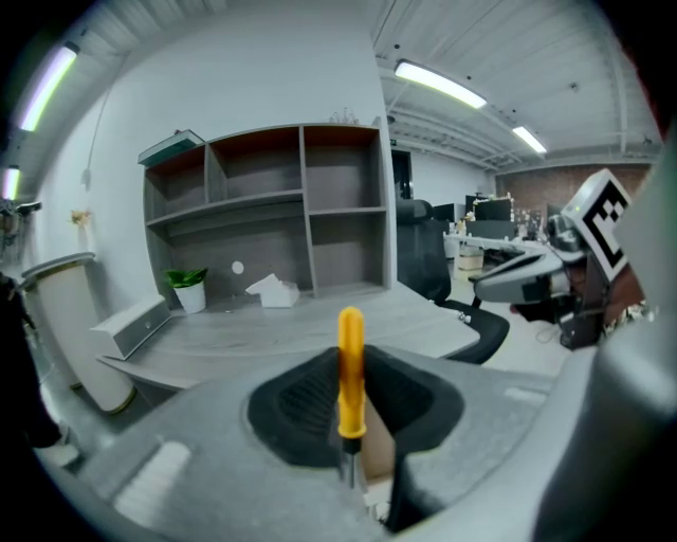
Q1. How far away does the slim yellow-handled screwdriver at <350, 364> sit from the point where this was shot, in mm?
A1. Looks like 106 mm.

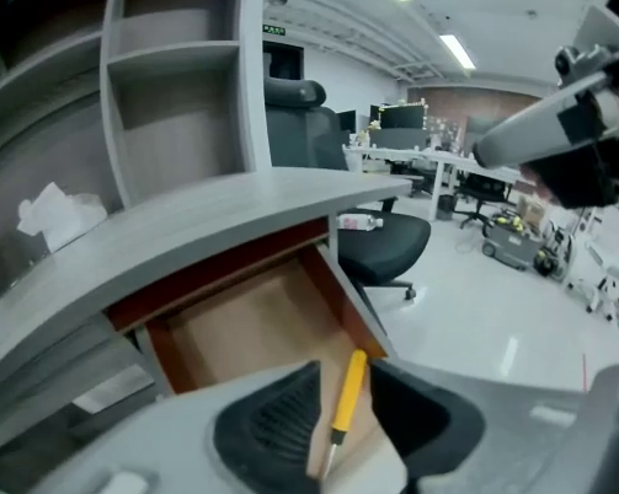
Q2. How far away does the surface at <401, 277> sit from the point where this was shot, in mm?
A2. Looks like 1059 mm.

